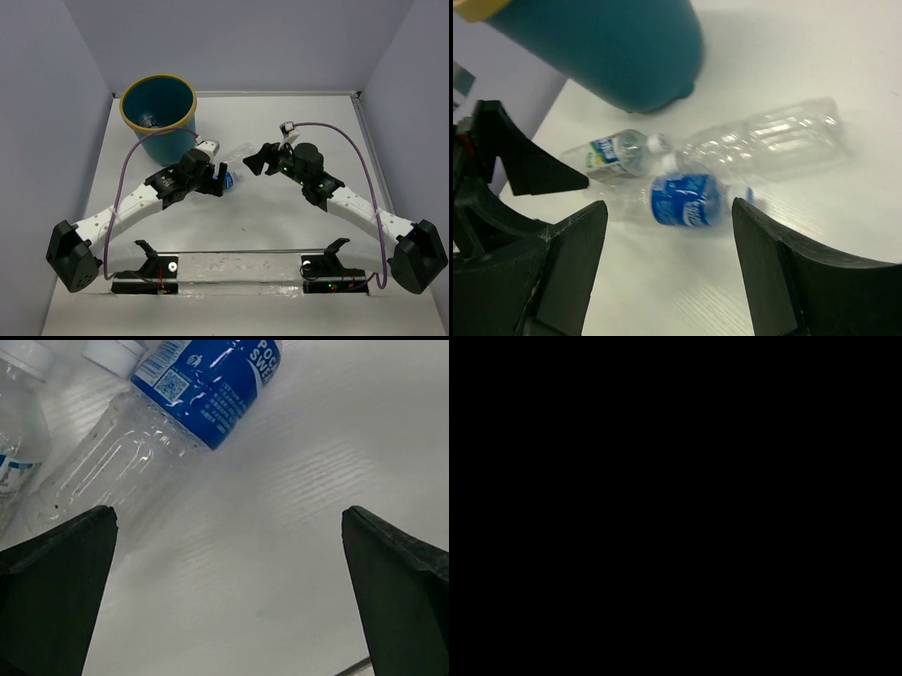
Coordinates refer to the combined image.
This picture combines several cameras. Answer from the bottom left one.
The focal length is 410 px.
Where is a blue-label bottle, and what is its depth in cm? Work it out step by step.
Pixel: (211, 368)
Opposite edges: (134, 374), (218, 445)
Span in pixels = √((218 − 134)² + (445 − 374)²) = 110 px
Actual span ≈ 6.0 cm
Depth = focal length × actual span / span in pixels = 410 × 6.0 / 110 = 22.4 cm
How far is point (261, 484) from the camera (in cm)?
28.9
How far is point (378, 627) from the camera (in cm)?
11.3
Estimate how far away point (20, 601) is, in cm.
8.7
